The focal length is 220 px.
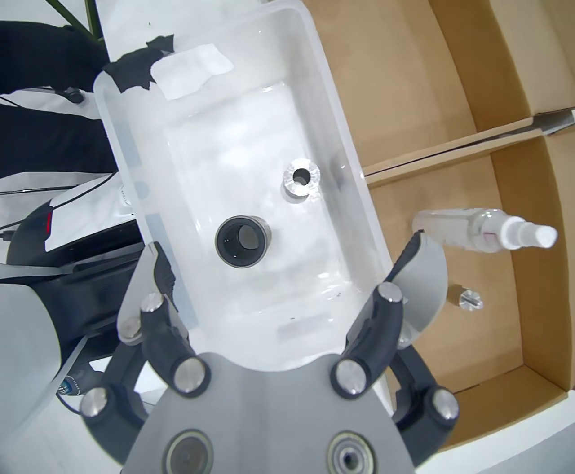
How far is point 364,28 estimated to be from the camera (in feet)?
0.821

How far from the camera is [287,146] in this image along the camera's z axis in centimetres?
26.7

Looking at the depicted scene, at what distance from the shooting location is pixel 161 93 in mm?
218

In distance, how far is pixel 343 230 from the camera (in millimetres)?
259

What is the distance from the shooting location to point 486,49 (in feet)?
0.678

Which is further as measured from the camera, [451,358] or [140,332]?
[451,358]

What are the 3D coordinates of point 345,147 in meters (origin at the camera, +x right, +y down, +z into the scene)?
(0.053, -0.067, 0.173)

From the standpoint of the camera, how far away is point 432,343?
10.72 inches

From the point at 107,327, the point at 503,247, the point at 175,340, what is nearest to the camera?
the point at 175,340

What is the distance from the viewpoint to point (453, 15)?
0.733 ft

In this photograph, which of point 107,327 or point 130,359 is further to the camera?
point 107,327

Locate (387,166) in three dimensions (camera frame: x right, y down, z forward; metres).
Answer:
(0.101, -0.059, 0.198)

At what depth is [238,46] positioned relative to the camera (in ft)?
0.635

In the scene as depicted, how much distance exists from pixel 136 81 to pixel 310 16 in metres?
0.165

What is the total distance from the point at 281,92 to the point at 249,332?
12.08 inches

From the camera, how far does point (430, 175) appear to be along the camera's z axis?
0.259 metres

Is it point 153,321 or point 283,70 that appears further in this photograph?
point 283,70

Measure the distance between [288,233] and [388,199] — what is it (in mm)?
133

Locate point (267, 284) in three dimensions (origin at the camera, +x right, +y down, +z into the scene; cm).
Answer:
(-1.6, 7.4, 28.0)

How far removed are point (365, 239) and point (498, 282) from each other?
23.3 centimetres

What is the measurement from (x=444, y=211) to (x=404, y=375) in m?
0.208

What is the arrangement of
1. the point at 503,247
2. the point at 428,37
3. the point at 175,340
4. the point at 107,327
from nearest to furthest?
the point at 175,340, the point at 503,247, the point at 428,37, the point at 107,327

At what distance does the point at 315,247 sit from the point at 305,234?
2.1 cm
